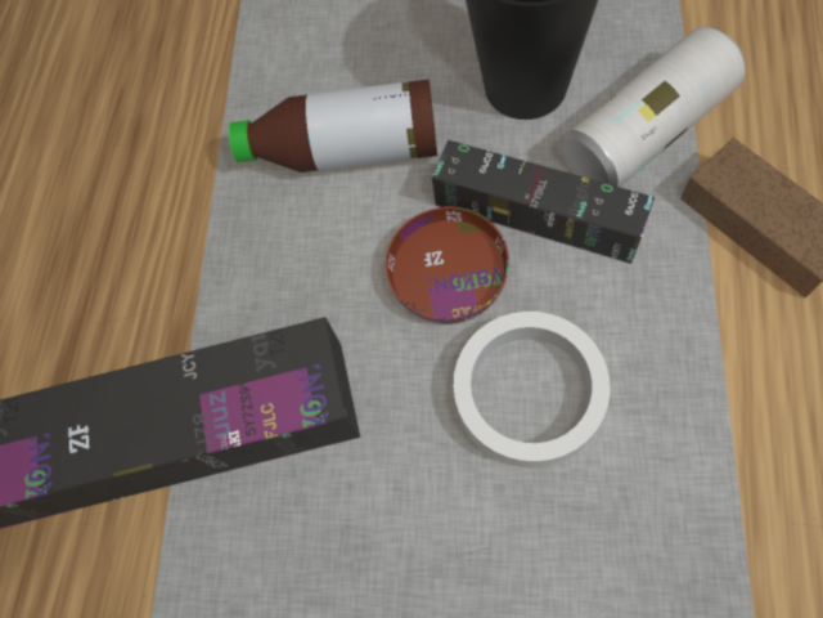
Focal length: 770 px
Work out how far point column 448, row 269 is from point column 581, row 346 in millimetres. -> 110
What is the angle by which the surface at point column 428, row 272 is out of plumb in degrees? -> 90
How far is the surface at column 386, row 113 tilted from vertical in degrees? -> 68
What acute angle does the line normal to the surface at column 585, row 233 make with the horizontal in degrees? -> 0
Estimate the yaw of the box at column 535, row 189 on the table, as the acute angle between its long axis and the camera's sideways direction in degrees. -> 22
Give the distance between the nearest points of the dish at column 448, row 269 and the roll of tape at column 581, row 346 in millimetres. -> 12
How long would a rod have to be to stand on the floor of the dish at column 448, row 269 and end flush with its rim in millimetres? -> 14
